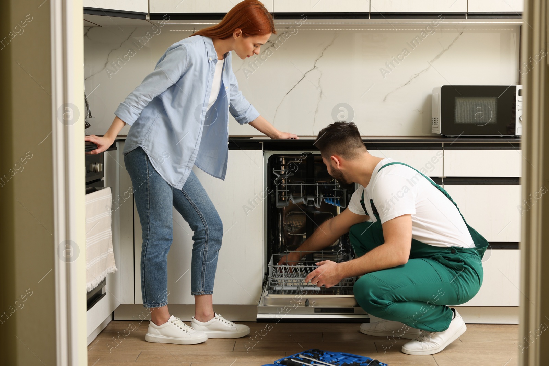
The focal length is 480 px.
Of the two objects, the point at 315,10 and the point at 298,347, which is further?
the point at 315,10

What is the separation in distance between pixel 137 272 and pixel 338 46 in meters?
1.57

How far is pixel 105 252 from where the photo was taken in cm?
195

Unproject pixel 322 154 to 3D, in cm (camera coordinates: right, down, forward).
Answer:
(19, -11, 191)

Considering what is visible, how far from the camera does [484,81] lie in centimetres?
262

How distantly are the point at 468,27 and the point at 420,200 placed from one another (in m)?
1.30

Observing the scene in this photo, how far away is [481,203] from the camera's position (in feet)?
7.00

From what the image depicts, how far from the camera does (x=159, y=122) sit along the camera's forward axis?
1845 mm

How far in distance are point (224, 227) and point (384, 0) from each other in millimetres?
1305

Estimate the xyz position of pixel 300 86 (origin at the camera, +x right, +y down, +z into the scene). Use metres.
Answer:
(0.14, -0.53, 2.65)

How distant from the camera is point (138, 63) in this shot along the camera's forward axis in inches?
103

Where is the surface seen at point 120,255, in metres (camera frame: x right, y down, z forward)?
(-0.70, 0.33, 2.18)

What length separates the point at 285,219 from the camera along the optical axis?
233cm

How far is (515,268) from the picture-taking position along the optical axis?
7.00 feet

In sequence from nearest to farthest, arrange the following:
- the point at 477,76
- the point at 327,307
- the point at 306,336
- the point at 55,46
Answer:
the point at 55,46 → the point at 327,307 → the point at 306,336 → the point at 477,76

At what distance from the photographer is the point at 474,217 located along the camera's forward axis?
214 cm

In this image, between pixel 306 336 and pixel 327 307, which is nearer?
pixel 327 307

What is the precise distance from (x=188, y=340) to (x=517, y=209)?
59.9 inches

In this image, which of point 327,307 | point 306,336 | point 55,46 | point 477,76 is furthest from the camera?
point 477,76

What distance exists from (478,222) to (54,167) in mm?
1815

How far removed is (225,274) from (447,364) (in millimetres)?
979

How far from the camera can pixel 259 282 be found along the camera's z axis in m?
2.16

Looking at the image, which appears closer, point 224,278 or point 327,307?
point 327,307
